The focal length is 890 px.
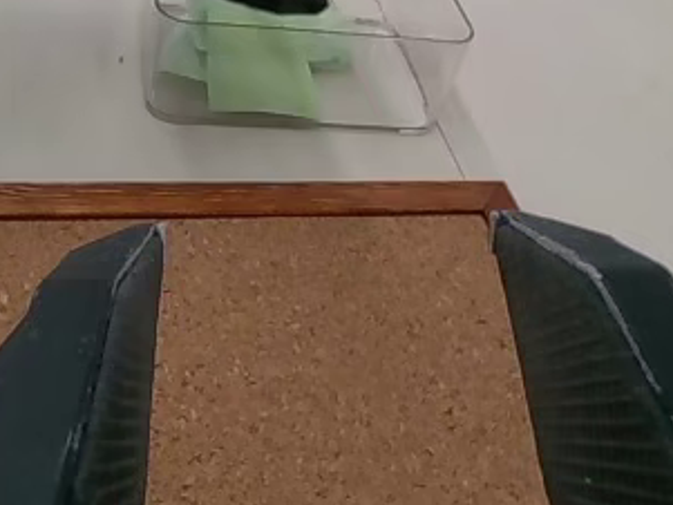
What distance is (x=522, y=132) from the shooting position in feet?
1.457

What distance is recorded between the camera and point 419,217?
14.53 inches

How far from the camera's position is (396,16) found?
473 mm

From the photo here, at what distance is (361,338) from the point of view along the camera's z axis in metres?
0.318

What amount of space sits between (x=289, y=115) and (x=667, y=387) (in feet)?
1.121

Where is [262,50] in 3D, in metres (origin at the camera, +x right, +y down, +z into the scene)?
(-0.036, -0.099, 0.425)

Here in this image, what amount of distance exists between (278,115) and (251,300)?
0.116 metres

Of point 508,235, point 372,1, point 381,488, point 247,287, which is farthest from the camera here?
point 372,1

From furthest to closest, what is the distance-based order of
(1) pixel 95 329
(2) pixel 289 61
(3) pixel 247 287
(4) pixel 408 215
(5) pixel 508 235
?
(2) pixel 289 61
(4) pixel 408 215
(3) pixel 247 287
(5) pixel 508 235
(1) pixel 95 329

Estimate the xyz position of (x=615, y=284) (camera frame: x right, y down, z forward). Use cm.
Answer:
(2.4, 0.3, 7.9)

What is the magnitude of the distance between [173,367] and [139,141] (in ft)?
0.389

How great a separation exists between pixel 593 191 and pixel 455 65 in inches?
3.43

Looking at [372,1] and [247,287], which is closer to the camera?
[247,287]

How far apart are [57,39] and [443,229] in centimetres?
19.9

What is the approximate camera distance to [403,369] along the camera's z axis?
31.4 centimetres

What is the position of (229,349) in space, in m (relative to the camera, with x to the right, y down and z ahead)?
(-0.036, 0.032, 0.300)

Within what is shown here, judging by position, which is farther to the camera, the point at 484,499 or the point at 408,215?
the point at 408,215

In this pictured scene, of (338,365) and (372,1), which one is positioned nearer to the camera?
(338,365)

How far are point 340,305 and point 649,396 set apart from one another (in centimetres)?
25.8

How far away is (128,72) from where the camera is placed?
1.293ft

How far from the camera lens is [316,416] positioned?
0.291 meters

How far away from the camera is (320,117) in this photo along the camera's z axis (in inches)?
16.09

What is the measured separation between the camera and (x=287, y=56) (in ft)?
1.399
